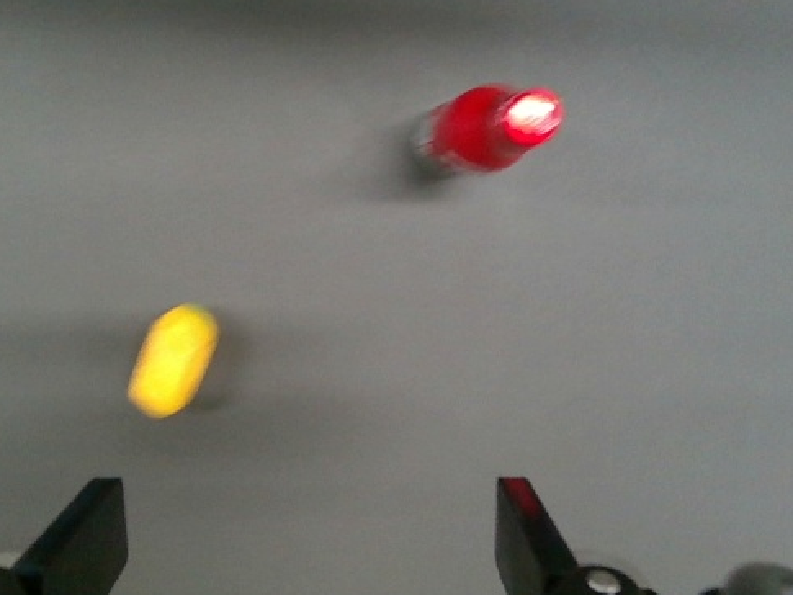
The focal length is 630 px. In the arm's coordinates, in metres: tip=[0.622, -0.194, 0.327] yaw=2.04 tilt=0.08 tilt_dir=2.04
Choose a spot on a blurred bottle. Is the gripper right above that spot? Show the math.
Blurred bottle: at (486, 126)
Where the gripper would land: (296, 289)
Gap right in the image ≈ 0.098 m
Gap up in the image ≈ 0.105 m
Image right, in the arm's axes = (cos(yaw), sin(yaw)) = (cos(2.04), sin(2.04)) = (-0.452, 0.892)
Image up, in the arm's axes = (-sin(yaw), cos(yaw)) = (-0.892, -0.452)
Move = gap right · image right + gap up · image up = 0.098 · (-0.452, 0.892) + 0.105 · (-0.892, -0.452) = (-0.138, 0.040) m
Target = tip + move = (0.622, -0.194) + (-0.138, 0.040) = (0.484, -0.154) m
Distance to move = √((-0.138)² + 0.040²) = 0.144 m
Lined up (within 0.02 m)? 0.144 ≥ 0.02, so no
